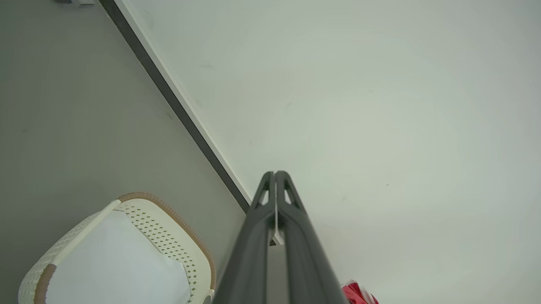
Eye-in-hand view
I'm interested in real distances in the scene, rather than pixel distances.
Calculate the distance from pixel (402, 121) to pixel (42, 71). About 0.900 m
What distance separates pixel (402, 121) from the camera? About 0.618 m
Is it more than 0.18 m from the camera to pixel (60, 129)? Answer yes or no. Yes
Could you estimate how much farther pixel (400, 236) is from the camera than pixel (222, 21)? About 0.329 m
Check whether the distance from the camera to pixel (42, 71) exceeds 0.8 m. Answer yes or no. No
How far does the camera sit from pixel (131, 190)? About 0.509 m
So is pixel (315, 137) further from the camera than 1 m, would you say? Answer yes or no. No
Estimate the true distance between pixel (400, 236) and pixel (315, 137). About 0.606 m
